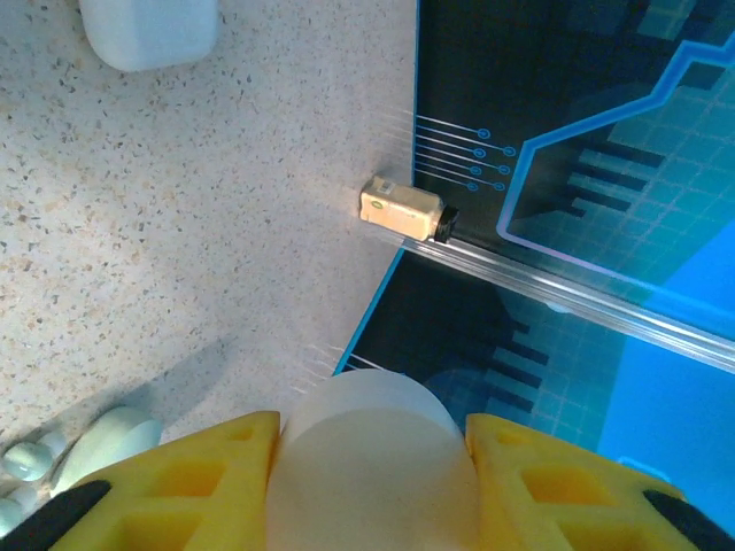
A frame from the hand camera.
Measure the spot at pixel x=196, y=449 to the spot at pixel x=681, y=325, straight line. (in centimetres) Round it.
85 cm
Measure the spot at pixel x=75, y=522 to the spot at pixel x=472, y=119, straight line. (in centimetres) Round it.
61 cm
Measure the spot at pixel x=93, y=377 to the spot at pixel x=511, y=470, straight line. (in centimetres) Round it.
24 cm
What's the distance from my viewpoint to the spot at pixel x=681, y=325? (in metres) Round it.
0.72 m
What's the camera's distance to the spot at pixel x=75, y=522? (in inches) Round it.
2 in
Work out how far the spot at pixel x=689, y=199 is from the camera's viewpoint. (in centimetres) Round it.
54 cm
